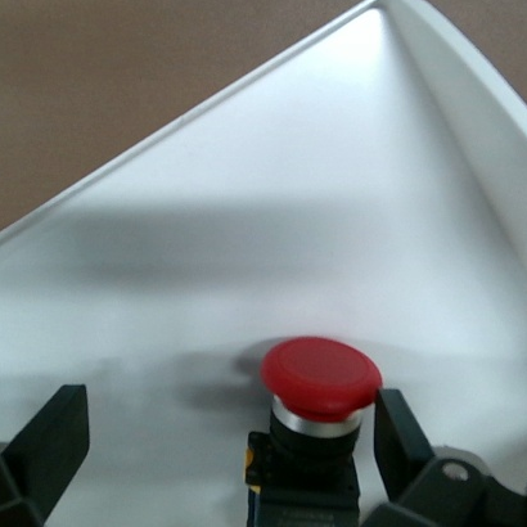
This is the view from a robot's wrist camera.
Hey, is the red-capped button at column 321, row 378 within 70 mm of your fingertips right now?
yes
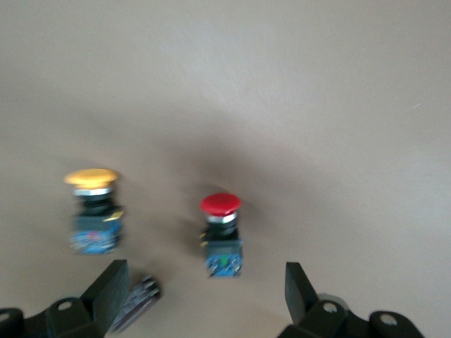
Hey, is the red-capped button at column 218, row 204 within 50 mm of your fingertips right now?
no
